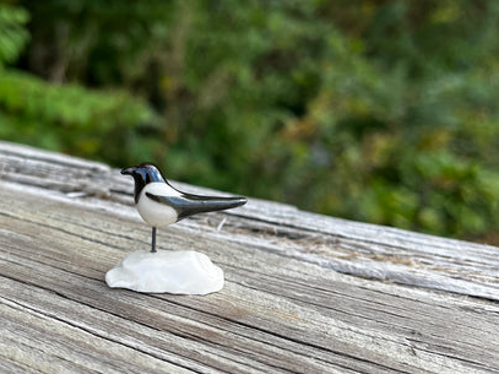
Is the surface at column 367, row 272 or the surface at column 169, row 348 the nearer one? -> the surface at column 169, row 348
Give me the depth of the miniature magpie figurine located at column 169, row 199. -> 30.0 cm
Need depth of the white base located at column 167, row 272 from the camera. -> 28.8 cm
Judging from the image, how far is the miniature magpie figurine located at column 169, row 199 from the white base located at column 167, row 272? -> 2.4 cm
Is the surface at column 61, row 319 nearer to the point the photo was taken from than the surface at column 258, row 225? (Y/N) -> Y
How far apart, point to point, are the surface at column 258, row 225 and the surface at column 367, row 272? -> 4.9 cm
